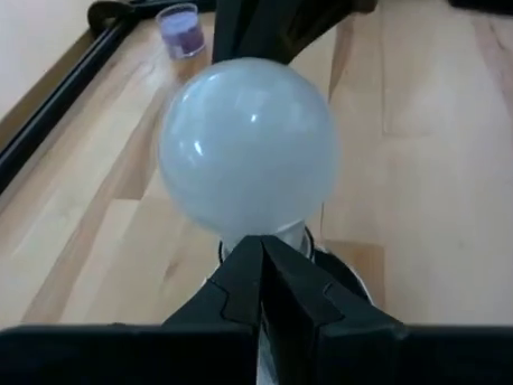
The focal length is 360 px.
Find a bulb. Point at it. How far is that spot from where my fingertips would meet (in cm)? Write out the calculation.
Where the fingertips would meet: at (260, 250), depth ≈ 11.0 cm
Bulb: at (246, 144), depth ≈ 11.5 cm
Ahead = object depth − fingertip depth = 11.5 − 11.0 = 0.5 cm
Right of the fingertips ≈ -0.4 cm
Down from the fingertips ≈ -3.2 cm
Distance = √(ahead² + right² + down²) = √(0.5² + (-0.4)² + (-3.2)²) = 3.3 cm
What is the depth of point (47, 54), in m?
0.504
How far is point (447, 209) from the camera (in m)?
0.233
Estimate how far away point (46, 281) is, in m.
0.264
